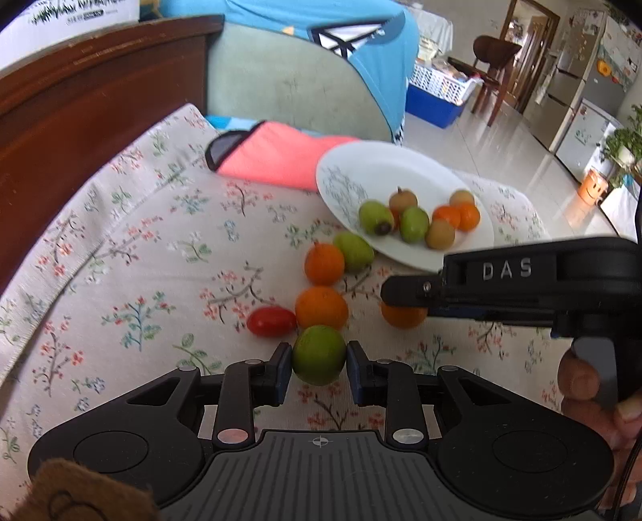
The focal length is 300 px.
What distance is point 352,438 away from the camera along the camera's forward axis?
0.060m

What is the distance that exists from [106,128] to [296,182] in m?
0.219

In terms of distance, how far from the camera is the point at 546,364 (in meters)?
0.210

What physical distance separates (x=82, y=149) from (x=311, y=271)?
25.5 centimetres

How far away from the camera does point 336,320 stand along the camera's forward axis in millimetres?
185

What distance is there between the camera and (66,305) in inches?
6.77

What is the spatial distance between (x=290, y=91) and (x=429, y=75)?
1462 mm

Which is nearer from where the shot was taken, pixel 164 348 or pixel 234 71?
pixel 164 348

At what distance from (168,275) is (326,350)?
0.143 m

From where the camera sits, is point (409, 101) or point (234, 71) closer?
point (234, 71)

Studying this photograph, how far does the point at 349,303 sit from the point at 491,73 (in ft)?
8.904

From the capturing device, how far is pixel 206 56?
0.360 meters

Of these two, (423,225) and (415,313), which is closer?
(415,313)

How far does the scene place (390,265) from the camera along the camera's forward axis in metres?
0.248

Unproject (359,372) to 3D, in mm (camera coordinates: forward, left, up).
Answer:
(104, -14, -35)

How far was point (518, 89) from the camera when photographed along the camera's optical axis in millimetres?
3138

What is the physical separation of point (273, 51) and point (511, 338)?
0.473 metres

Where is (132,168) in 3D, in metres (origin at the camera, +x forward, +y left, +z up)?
(0.254, 0.198, 0.113)

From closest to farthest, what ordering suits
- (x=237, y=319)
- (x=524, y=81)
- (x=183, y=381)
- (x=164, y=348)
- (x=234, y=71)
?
(x=183, y=381) → (x=164, y=348) → (x=237, y=319) → (x=234, y=71) → (x=524, y=81)

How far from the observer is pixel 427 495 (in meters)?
0.042

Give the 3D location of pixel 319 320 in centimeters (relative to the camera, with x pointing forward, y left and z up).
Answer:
(18.3, 0.1, -2.7)

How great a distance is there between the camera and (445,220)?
27.0 centimetres

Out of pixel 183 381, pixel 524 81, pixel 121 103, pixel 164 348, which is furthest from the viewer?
pixel 524 81
